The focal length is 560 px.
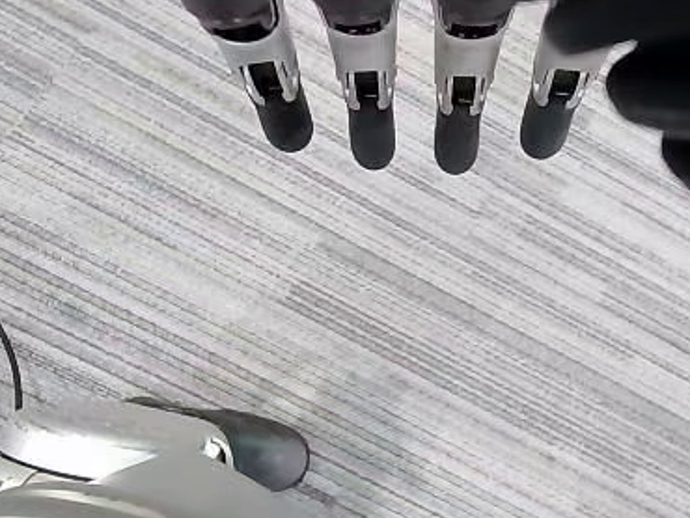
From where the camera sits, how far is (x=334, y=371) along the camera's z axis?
57.8 centimetres

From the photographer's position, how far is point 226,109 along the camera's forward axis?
642 mm

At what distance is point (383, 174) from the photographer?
0.64 m

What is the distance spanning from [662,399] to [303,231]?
1.450 ft

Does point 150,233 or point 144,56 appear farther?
point 144,56

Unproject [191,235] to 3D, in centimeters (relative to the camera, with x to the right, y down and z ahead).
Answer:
(-14.9, -2.2, 60.4)

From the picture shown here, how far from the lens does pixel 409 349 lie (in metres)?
0.59

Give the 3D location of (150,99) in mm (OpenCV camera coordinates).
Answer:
(-194, -162, 639)

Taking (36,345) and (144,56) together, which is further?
(144,56)

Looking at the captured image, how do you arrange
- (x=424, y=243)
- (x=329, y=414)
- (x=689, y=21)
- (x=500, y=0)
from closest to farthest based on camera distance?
(x=689, y=21) → (x=500, y=0) → (x=329, y=414) → (x=424, y=243)

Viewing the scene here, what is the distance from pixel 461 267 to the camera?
61.4 cm

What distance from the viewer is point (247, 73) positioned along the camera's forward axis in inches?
5.96

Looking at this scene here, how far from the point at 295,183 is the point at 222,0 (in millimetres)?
528

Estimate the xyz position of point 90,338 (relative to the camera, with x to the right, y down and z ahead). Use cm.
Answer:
(-23.2, 7.6, 57.4)

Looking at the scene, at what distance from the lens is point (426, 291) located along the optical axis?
605 millimetres

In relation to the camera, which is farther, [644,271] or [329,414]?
[644,271]

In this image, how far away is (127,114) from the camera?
0.63m

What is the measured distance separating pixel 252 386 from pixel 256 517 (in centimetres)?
34.6

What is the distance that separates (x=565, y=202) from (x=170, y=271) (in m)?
0.44

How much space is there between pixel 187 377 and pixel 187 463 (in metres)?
0.31

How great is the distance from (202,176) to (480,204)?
29.7 cm

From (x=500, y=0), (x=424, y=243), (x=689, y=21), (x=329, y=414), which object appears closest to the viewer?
(x=689, y=21)

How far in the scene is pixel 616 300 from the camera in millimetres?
617
